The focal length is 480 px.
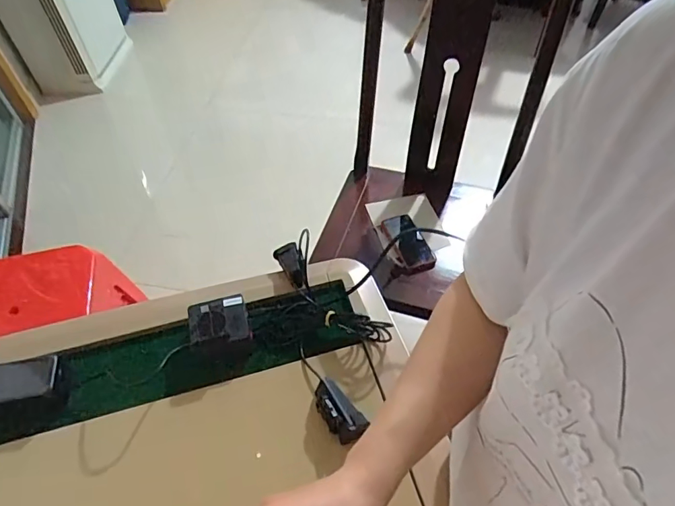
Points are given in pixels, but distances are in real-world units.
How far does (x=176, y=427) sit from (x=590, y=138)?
1.779 ft

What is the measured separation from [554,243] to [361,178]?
1.03 meters

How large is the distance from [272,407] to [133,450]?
0.17 m

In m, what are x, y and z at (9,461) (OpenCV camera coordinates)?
(-0.390, 0.248, 0.555)

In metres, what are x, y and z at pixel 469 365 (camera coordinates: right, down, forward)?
(0.107, 0.092, 0.391)

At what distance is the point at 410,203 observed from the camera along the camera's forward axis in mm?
1264

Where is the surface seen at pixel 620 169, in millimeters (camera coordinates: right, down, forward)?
(140, -41, 240)

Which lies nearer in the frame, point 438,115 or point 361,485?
point 361,485

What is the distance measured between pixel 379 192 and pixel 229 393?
2.775ft

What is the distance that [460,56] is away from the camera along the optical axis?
106.4 centimetres

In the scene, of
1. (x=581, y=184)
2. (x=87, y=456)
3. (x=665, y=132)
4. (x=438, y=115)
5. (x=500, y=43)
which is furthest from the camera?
(x=500, y=43)

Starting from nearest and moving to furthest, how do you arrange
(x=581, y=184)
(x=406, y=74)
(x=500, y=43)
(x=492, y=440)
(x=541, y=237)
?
(x=581, y=184) → (x=541, y=237) → (x=492, y=440) → (x=500, y=43) → (x=406, y=74)

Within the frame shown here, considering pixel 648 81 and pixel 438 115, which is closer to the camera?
pixel 648 81

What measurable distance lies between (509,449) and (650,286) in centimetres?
15.0

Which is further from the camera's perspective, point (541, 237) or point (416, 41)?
point (416, 41)

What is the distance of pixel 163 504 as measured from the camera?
1.783 ft

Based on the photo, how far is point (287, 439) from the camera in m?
0.58

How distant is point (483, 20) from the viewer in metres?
1.03

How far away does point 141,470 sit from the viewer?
55.5 centimetres

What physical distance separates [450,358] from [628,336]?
17.5cm

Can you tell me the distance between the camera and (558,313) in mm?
268

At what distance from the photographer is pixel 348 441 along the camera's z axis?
0.56 meters

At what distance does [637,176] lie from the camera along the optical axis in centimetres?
23.0
